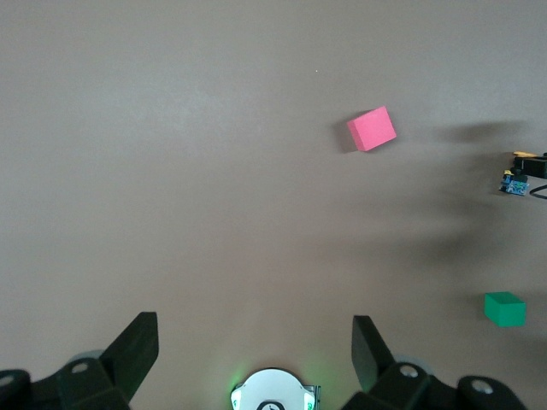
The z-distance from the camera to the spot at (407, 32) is 0.602 m.
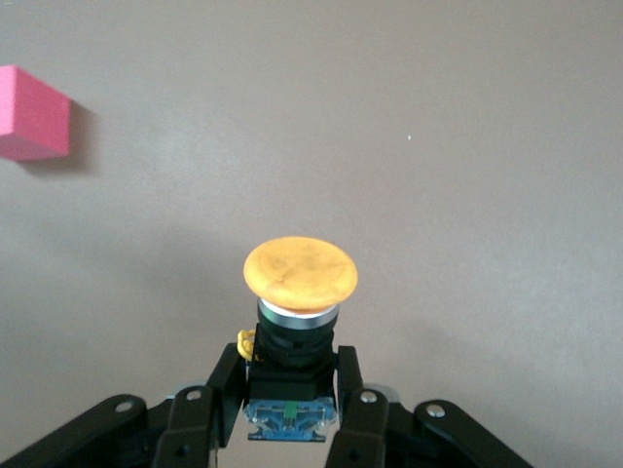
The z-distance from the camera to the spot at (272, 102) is 0.336 m.
